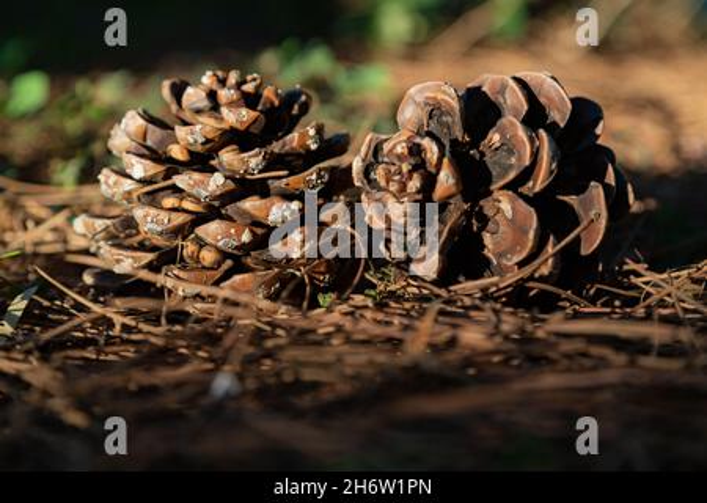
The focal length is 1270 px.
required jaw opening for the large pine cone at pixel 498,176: 3 inches
